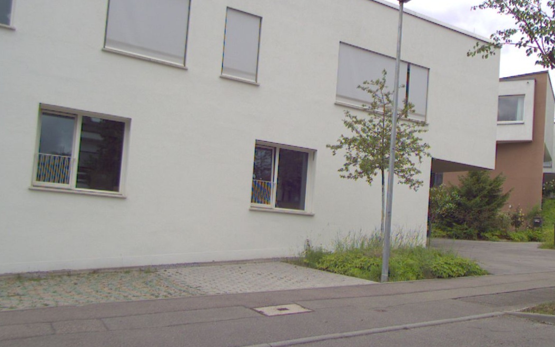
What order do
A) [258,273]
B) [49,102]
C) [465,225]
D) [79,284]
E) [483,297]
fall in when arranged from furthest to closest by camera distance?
[465,225], [49,102], [258,273], [79,284], [483,297]

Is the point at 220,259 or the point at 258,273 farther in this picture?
the point at 220,259

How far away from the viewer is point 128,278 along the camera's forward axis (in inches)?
399

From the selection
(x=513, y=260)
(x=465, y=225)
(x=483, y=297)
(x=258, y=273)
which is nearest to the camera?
(x=483, y=297)

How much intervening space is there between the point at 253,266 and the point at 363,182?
578cm

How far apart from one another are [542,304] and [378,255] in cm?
425

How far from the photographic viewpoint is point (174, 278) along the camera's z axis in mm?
10145

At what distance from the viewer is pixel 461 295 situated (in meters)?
8.73

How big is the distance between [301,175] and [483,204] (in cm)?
1481

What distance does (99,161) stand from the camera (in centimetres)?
3608

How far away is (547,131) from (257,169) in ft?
82.0

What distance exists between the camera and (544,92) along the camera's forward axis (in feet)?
103

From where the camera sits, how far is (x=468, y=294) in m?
8.87

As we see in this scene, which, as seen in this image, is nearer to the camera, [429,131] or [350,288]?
[350,288]

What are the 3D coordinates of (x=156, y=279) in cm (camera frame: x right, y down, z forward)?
(-233, 198, 1002)

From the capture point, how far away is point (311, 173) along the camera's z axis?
15614mm

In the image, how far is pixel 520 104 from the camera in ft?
101

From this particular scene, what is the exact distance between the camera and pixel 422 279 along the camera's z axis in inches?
406

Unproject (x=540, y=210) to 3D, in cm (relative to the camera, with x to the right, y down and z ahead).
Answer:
(1713, 234, 3320)

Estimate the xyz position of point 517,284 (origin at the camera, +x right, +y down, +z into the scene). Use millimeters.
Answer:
(4731, 2106, 10028)

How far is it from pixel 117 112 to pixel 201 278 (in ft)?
16.3

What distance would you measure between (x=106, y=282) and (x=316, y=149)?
7.86 m
